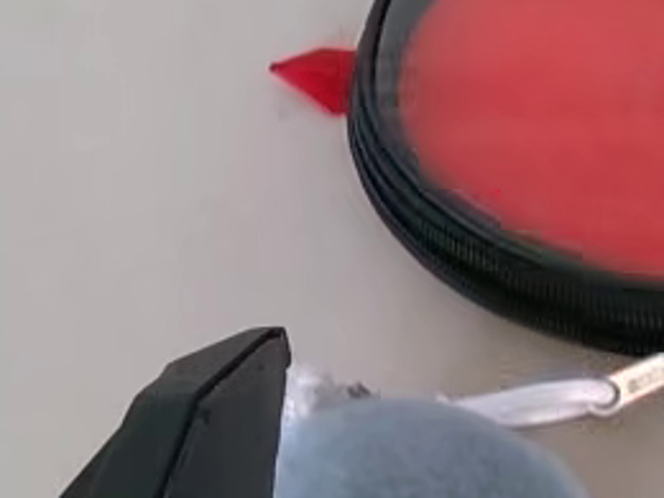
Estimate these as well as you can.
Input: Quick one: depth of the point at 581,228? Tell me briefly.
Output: From the viewpoint of this photo, the point at 581,228 is 0.225m away.
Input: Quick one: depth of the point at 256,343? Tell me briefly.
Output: From the viewpoint of this photo, the point at 256,343 is 0.119m away.
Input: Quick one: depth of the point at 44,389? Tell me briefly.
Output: From the viewpoint of this photo, the point at 44,389 is 0.234m away.
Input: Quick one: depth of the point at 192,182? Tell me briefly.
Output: From the viewpoint of this photo, the point at 192,182 is 0.269m away.
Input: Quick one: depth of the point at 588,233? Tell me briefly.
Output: From the viewpoint of this photo, the point at 588,233 is 0.223m away.
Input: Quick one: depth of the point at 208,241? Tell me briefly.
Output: From the viewpoint of this photo, the point at 208,241 is 0.254m away.
